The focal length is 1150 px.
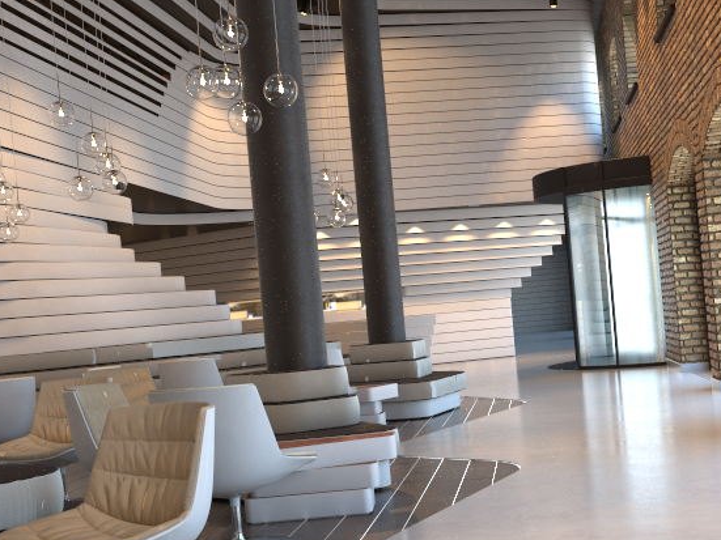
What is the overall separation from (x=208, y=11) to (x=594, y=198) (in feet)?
20.6

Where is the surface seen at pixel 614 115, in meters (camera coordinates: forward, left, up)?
(20.22, -4.48, 2.73)

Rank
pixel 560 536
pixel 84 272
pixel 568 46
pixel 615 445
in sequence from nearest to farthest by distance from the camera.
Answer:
pixel 560 536
pixel 615 445
pixel 84 272
pixel 568 46

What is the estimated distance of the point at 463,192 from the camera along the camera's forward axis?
1955 centimetres

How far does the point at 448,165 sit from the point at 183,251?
5281 mm

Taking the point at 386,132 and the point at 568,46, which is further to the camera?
the point at 568,46

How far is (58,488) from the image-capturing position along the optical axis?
4.22m

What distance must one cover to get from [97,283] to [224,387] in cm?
757

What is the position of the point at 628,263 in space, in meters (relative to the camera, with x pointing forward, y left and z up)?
(15.03, -3.54, 0.09)

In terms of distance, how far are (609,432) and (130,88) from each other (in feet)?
29.8

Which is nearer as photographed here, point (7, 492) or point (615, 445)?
point (7, 492)

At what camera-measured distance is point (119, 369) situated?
906 centimetres

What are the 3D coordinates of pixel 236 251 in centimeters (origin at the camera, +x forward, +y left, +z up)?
(2074, 219, 32)

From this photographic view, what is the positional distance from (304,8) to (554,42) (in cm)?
448

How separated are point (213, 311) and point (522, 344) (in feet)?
47.3

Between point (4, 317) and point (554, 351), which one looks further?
point (554, 351)

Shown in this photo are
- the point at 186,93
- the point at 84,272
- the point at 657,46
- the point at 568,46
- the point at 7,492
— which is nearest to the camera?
the point at 7,492

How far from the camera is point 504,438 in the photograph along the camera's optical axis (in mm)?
8444

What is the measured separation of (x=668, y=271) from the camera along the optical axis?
45.8 feet

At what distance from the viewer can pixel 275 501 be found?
585 cm

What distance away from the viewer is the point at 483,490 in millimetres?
6155

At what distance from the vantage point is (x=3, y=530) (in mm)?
3994

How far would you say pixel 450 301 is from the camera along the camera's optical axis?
20.9 metres
